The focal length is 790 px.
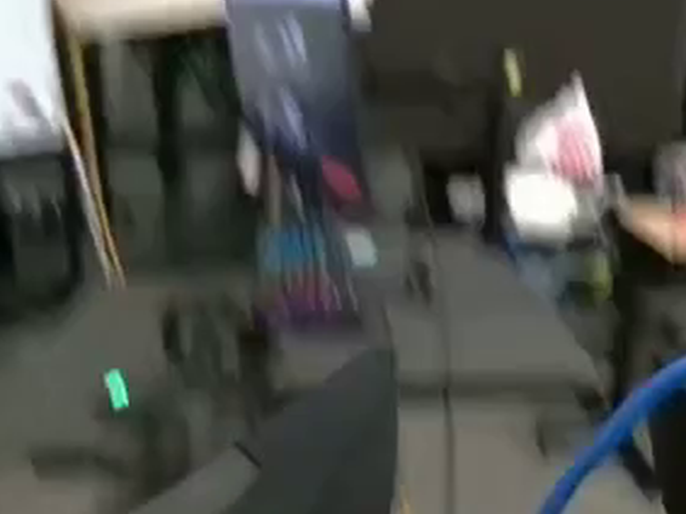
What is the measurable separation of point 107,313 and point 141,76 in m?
2.386

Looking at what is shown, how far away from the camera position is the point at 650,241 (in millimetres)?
2214

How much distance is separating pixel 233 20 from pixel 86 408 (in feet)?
2.218

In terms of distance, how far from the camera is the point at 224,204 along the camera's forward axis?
3770 mm

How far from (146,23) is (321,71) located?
2.409 meters

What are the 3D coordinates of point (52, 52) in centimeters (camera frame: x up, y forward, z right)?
(76.8, 306.8, -106.9)

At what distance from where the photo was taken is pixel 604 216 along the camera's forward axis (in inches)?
100.60

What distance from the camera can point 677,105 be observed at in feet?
11.453

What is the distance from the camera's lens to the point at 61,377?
3.865 feet

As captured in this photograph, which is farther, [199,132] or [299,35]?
[199,132]

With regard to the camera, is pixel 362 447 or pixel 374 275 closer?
pixel 362 447

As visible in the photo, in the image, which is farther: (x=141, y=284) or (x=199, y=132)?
(x=199, y=132)

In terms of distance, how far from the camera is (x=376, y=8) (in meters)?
3.281

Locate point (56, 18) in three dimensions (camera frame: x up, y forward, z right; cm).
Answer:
(89.2, 305.4, -104.9)

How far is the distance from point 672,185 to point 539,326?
161.1 centimetres

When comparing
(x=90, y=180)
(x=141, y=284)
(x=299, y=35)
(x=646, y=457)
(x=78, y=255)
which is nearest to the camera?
(x=299, y=35)

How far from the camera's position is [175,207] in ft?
12.214

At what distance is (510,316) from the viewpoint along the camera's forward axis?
1.180 metres

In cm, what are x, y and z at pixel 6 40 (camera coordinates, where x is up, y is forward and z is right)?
(76.9, 291.7, -117.2)

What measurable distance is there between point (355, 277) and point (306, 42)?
39.6 centimetres

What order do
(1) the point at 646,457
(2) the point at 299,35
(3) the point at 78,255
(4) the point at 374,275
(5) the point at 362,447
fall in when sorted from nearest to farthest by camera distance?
(5) the point at 362,447, (2) the point at 299,35, (4) the point at 374,275, (1) the point at 646,457, (3) the point at 78,255

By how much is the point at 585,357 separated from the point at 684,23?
9.553 ft

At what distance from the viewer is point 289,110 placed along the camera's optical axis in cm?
123.4
